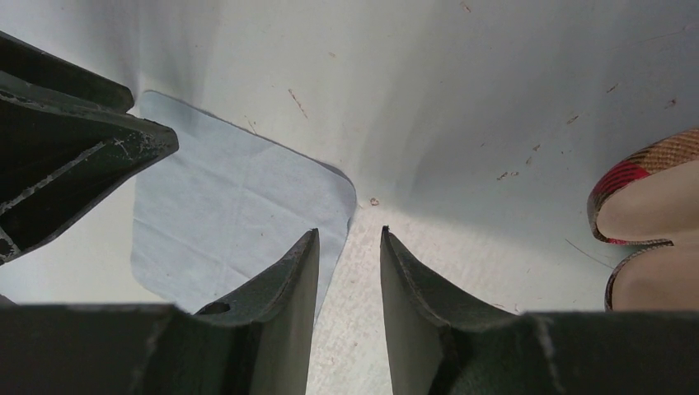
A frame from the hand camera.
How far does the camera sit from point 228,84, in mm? about 173 mm
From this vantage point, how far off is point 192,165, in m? about 0.197 m
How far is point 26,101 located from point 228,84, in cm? about 7.9 cm
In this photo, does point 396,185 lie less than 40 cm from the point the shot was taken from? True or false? true
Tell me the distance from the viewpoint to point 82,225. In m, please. about 0.250 m
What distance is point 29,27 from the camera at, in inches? about 8.1 in
